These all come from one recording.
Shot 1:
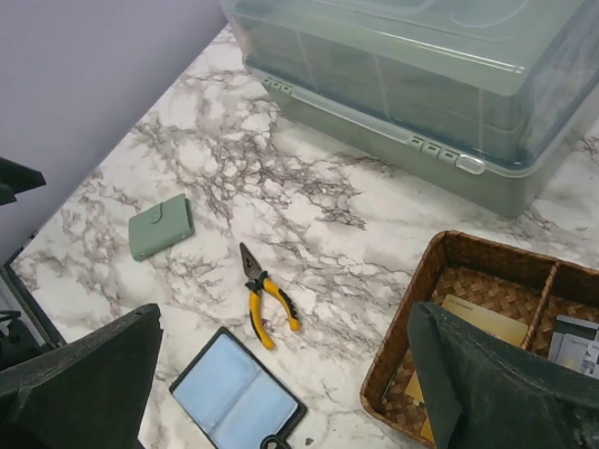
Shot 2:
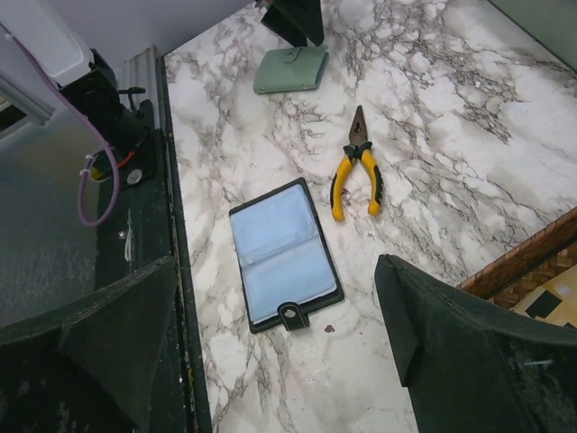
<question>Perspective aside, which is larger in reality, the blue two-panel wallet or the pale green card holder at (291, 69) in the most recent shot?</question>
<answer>the blue two-panel wallet</answer>
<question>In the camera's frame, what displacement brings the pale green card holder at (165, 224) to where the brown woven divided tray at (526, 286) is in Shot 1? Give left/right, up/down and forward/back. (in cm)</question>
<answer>right by 44.0 centimetres, down by 7.8 centimetres, back by 21.8 centimetres</answer>
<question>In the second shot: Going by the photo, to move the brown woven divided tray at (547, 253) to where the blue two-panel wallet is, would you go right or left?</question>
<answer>left</answer>
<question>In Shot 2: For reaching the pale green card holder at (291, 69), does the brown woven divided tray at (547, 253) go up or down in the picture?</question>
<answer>up</answer>
